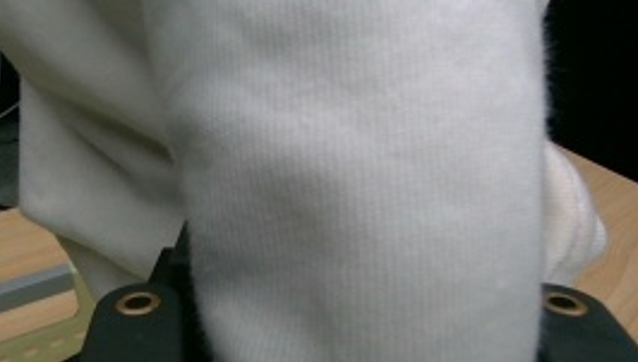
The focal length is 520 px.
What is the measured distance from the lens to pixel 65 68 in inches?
3.91

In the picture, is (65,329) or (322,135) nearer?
(322,135)

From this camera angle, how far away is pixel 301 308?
60 mm

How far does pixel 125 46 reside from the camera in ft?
0.316

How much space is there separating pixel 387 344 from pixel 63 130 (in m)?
0.090

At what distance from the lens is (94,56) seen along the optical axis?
98mm

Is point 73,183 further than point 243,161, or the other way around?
point 73,183

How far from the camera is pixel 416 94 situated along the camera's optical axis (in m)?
0.056

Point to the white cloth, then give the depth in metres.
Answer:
(336, 181), 0.056 metres

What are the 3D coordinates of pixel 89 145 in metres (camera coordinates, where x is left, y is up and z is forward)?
(0.051, 0.008, 0.112)

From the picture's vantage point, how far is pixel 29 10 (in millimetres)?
96

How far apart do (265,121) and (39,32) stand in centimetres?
6.7

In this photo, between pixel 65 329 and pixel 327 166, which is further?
pixel 65 329

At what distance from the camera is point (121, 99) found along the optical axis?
99 mm

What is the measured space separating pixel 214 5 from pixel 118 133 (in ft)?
0.186

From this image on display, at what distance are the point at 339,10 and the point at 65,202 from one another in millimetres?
80

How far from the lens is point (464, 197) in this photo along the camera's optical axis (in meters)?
0.057

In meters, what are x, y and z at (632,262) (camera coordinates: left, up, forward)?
(-0.276, -0.073, 0.486)
